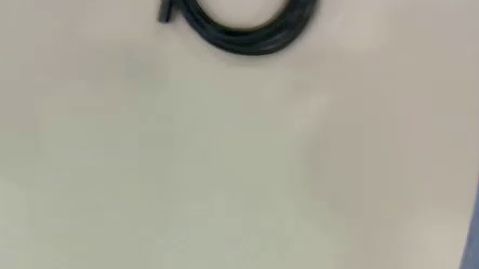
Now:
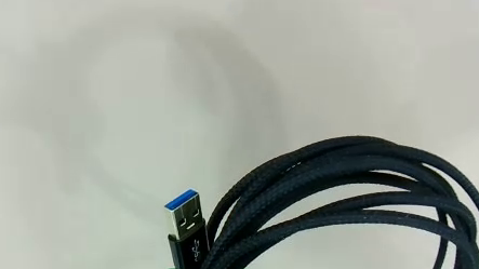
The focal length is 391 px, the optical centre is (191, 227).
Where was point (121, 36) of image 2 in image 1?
out of view
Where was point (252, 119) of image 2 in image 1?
[69, 7]
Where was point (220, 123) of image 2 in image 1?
[52, 12]
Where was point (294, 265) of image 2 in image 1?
[92, 103]
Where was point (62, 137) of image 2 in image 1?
out of view
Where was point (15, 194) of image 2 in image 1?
out of view
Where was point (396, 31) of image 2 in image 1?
out of view
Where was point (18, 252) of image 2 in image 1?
out of view
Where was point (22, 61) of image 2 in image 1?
out of view
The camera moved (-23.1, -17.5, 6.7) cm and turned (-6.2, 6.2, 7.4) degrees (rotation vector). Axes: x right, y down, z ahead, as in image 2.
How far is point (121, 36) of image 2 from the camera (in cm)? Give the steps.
Match in image 1: out of view, so can't triangulate
Estimated depth ≈ 22.0 cm
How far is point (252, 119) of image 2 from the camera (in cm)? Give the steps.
Match in image 1: (69, 7)
Lens distortion: too large to triangulate
Estimated depth ≈ 23.7 cm
